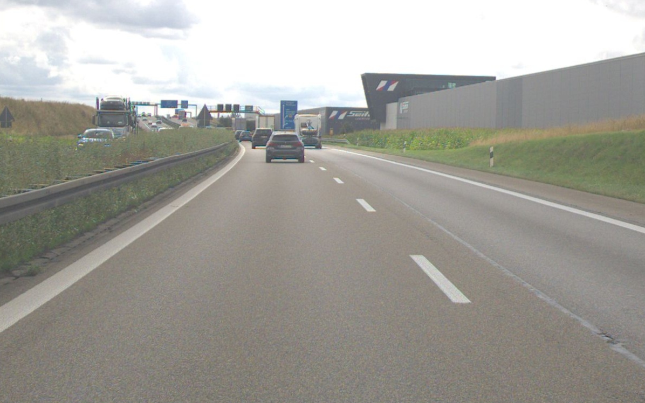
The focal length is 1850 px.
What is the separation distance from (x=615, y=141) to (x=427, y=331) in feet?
179

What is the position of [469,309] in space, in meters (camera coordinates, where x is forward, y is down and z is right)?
(15.56, 0.90, 1.24)

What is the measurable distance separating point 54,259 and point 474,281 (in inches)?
222

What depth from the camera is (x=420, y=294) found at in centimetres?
1690

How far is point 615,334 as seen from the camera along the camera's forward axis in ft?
45.7

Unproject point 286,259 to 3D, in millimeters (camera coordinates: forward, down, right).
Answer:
(21284, 667, -415)

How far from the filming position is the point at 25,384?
10.8m

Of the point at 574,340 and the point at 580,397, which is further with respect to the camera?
the point at 574,340

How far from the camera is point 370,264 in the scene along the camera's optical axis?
20.7 m

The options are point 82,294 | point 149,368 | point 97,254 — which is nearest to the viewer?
point 149,368

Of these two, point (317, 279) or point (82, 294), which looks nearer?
point (82, 294)

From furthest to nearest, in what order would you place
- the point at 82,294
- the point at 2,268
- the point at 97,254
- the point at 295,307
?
1. the point at 97,254
2. the point at 2,268
3. the point at 82,294
4. the point at 295,307

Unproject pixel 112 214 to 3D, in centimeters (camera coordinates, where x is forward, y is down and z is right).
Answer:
(2871, 20, -326)

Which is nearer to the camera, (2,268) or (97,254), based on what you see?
(2,268)

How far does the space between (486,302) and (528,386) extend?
5.28 m

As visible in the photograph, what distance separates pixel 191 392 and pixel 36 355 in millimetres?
1972

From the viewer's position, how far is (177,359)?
12.2m

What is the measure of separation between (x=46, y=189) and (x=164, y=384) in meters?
12.5

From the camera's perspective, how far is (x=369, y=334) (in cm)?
1371

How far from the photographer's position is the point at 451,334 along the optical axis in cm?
1378

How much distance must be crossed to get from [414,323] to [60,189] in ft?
35.5

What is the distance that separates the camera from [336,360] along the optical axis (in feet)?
39.9

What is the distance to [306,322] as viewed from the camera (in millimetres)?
14480
